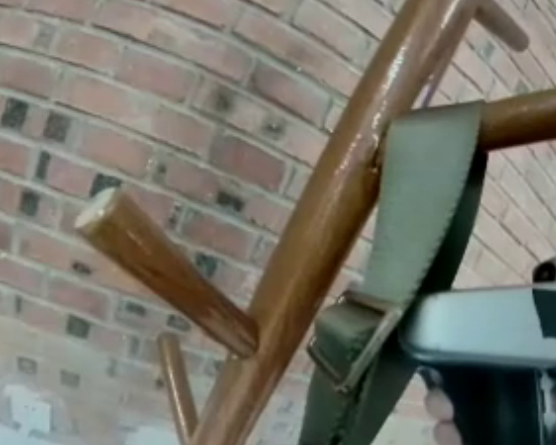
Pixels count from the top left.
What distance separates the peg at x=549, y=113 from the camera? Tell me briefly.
Estimated at 0.077 m.

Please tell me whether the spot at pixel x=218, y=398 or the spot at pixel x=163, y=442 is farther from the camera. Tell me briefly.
The spot at pixel x=163, y=442, I'd say.

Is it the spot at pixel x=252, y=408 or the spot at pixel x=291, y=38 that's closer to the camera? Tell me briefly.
The spot at pixel x=252, y=408, it seems.

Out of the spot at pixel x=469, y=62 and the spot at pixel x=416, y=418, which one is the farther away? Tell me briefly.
Farther: the spot at pixel x=416, y=418

